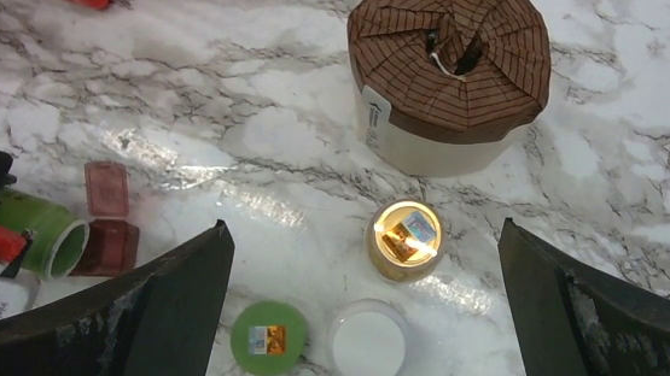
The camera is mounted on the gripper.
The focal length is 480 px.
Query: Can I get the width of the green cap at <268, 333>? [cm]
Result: Somewhere near 4.9 cm.
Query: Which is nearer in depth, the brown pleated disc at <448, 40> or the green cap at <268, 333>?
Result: The brown pleated disc is nearer.
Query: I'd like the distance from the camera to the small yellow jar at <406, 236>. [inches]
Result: Its depth is about 10.2 in.
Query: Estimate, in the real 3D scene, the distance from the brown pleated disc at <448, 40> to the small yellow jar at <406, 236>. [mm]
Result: Close to 114 mm.
